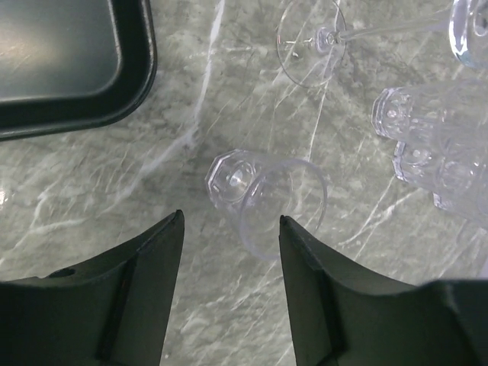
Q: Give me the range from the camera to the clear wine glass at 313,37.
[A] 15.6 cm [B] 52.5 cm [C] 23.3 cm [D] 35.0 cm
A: C
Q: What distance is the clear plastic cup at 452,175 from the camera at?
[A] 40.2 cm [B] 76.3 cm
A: A
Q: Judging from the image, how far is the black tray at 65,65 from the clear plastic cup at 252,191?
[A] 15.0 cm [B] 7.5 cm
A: A
